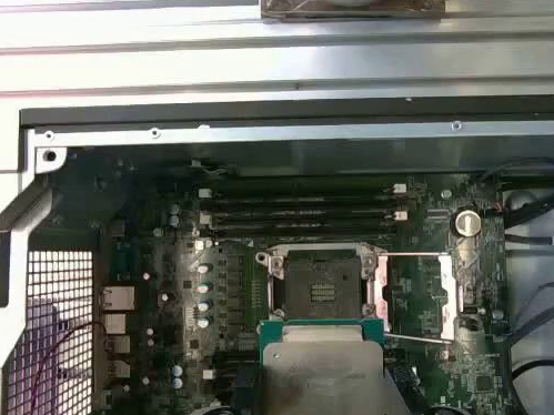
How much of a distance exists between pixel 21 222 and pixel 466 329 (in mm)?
305

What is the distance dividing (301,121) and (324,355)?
0.335 feet

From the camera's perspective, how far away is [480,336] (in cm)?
32.9

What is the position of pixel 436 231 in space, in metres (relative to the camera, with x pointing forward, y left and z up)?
(0.338, -0.125, -0.019)

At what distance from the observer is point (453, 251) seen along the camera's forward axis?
1.102 feet

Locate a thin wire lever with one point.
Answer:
[422, 340]

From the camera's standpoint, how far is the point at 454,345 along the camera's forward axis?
330 millimetres

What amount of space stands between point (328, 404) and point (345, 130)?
0.115 metres

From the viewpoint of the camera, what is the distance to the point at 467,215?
0.334 metres

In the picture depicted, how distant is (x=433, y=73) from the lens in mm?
370

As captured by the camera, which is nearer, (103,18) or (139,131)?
(139,131)

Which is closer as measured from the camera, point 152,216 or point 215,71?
point 152,216

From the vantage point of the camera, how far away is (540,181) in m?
0.349

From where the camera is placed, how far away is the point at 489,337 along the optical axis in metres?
0.328

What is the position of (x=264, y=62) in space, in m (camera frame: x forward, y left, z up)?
(0.384, 0.010, 0.125)

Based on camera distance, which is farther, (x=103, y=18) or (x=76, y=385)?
(x=103, y=18)

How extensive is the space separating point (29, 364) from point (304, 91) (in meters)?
0.277

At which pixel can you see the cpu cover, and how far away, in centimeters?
(415, 296), 33.5 centimeters

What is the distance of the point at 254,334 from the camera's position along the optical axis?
33.9cm
